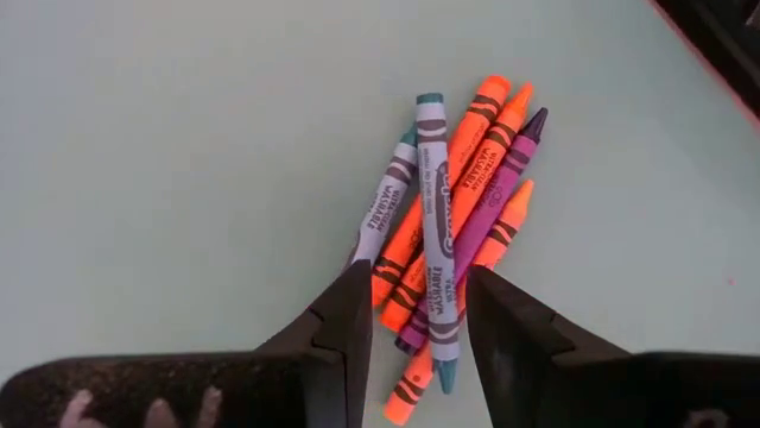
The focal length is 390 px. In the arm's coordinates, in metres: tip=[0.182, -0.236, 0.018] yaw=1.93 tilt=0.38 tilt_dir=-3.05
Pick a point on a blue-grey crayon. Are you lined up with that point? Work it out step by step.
Blue-grey crayon: at (435, 225)
Going straight down, the gripper lands at: (410, 273)
Gap right in the image ≈ 0.007 m
Gap up in the image ≈ 0.015 m
Image right, in the arm's axes = (cos(yaw), sin(yaw)) = (cos(1.93), sin(1.93)) = (-0.352, 0.936)
Image up, in the arm's axes = (-sin(yaw), cos(yaw)) = (-0.936, -0.352)
Move = gap right · image right + gap up · image up = 0.007 · (-0.352, 0.936) + 0.015 · (-0.936, -0.352) = (-0.017, 0.001) m
Target = tip + move = (0.182, -0.236) + (-0.017, 0.001) = (0.165, -0.235) m
Distance to move = √((-0.017)² + 0.001²) = 0.017 m
Lined up (within 0.02 m)? 0.017 < 0.02, so yes
